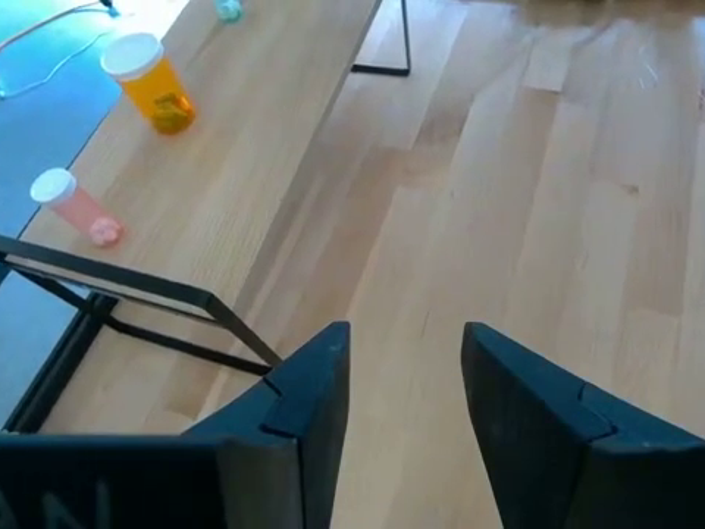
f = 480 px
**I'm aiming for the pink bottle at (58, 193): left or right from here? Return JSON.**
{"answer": "left"}

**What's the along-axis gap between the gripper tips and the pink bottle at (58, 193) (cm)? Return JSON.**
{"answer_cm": 19.9}

